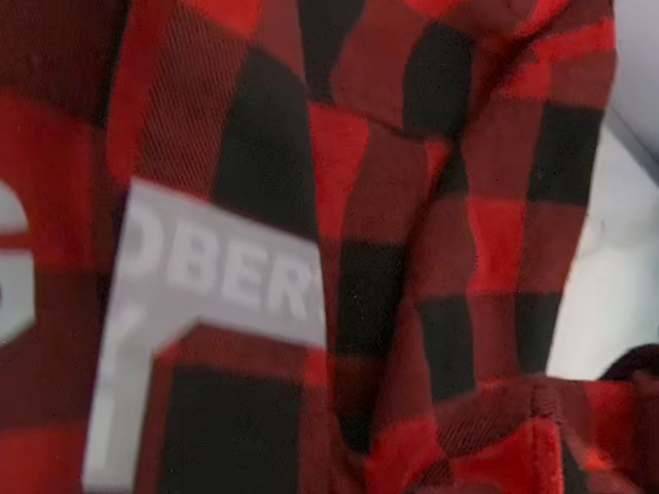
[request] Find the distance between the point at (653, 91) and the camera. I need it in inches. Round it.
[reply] The depth is 14 inches.
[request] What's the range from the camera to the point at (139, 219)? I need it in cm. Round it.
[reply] 15 centimetres from the camera.
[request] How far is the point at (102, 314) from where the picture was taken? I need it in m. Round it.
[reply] Estimated at 0.16 metres.
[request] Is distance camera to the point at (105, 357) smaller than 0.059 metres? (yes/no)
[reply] no
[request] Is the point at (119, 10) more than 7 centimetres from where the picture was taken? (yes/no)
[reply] yes
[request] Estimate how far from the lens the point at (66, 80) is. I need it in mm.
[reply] The camera is 160 millimetres from the point at (66, 80).
